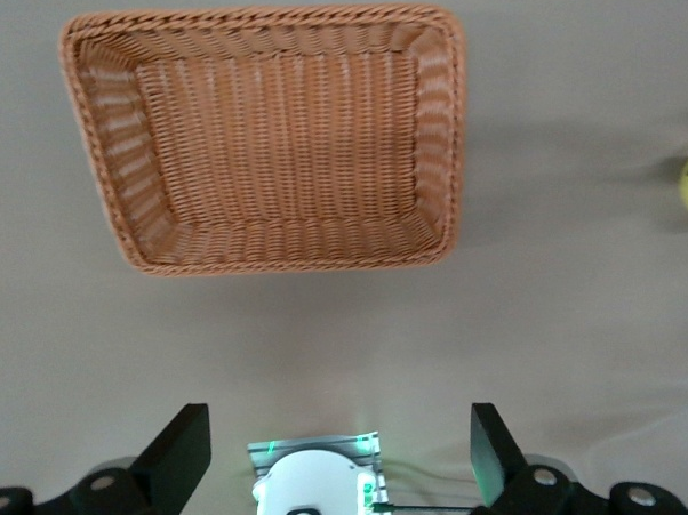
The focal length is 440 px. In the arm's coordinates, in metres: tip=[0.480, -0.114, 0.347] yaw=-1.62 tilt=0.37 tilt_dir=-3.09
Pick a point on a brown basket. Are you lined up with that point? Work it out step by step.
Brown basket: at (263, 138)
Going straight down, the gripper lands at: (346, 162)
Error right in the picture ~ -0.084 m
Error up in the picture ~ 0.027 m
Picture right, in the arm's axes = (cos(yaw), sin(yaw)) = (cos(-1.62), sin(-1.62)) = (-0.049, -0.999)
Picture up, in the arm's axes = (-sin(yaw), cos(yaw)) = (0.999, -0.049)
Move = error right * picture right + error up * picture up = -0.084 * (-0.049, -0.999) + 0.027 * (0.999, -0.049) = (0.031, 0.083) m
Target = tip + move = (0.480, -0.114) + (0.031, 0.083) = (0.511, -0.031) m
Length of the move = sqrt(0.031**2 + 0.083**2) = 0.089 m
Lined up (within 0.02 m)? 0.089 >= 0.02, so no
